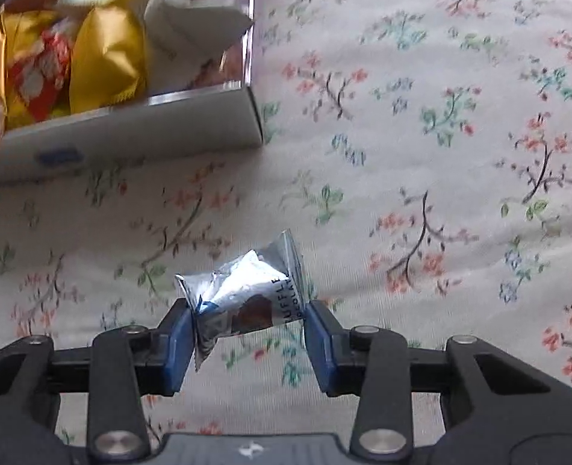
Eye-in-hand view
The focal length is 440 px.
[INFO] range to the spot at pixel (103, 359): 8 centimeters.
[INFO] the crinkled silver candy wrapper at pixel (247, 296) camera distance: 13 centimeters.
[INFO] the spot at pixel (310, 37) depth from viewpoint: 29 centimeters.
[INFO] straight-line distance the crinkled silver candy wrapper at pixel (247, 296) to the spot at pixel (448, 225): 13 centimeters.
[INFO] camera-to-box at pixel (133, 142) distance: 24 centimeters.
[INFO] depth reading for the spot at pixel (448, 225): 21 centimeters.
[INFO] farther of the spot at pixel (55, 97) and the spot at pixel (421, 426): The spot at pixel (55, 97).
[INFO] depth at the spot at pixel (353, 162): 24 centimeters.
